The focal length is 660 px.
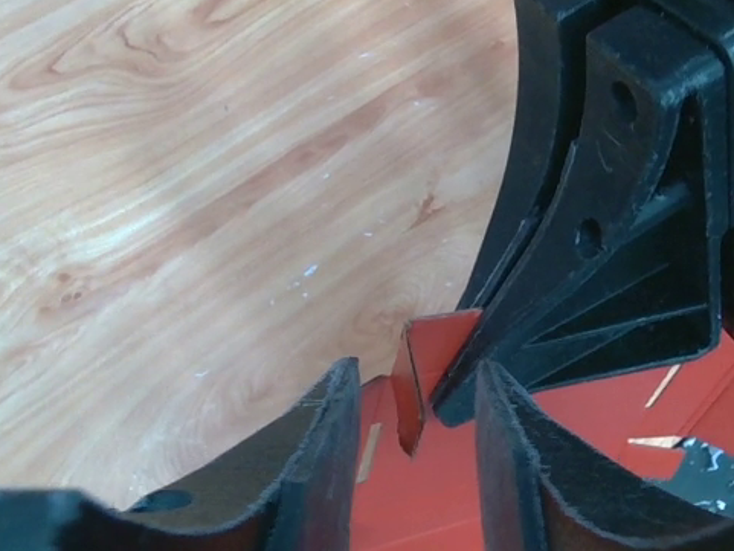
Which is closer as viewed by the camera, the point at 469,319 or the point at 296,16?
the point at 469,319

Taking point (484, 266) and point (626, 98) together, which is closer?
point (626, 98)

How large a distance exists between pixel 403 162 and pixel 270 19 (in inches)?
4.29

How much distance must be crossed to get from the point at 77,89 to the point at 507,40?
0.800ft

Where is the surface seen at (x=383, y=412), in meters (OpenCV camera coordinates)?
(0.005, 0.039, 0.187)

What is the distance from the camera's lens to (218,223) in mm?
364

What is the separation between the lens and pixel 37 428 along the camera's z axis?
342 millimetres

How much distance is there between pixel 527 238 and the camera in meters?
0.156

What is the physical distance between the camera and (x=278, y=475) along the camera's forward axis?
0.271 feet

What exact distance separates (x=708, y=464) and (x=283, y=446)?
0.375 meters

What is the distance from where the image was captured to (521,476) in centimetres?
8.4

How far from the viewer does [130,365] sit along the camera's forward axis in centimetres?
35.1

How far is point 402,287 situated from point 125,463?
0.171 meters

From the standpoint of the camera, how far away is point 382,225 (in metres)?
0.376

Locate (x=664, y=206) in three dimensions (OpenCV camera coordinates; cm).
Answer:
(6.0, -1.4, 12.9)

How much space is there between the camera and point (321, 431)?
100 mm

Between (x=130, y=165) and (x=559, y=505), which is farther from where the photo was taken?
(x=130, y=165)

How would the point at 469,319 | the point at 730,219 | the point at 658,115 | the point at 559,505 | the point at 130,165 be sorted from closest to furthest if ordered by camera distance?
1. the point at 559,505
2. the point at 658,115
3. the point at 730,219
4. the point at 469,319
5. the point at 130,165

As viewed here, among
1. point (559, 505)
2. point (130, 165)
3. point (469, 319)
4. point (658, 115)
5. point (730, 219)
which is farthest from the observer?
point (130, 165)

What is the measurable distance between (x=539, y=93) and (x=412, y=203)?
240mm

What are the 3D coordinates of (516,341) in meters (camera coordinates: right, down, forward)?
(0.038, 0.017, 0.165)

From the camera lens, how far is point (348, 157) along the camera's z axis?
37.7 cm

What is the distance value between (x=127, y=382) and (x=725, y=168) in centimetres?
30.9
